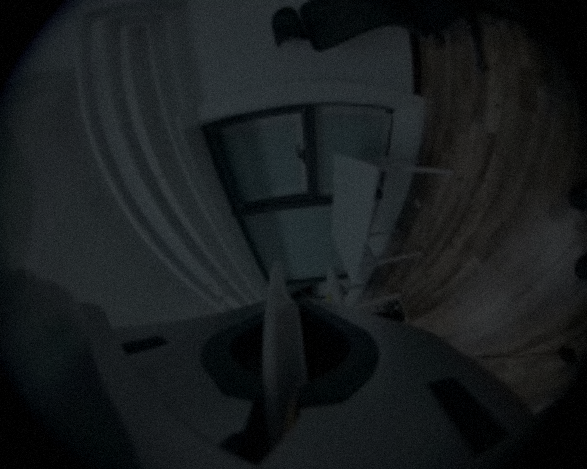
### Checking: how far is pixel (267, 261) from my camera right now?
2.18 metres

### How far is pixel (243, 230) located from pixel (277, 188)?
0.68 metres

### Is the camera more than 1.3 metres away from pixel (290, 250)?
Yes

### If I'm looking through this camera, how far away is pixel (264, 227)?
1.70 metres

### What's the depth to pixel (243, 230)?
1.67 metres

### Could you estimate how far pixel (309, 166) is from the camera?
1.18 metres

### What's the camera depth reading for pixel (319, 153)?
1.15 metres

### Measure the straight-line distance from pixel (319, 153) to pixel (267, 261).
1.69 metres

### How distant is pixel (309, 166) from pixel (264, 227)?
0.89 metres

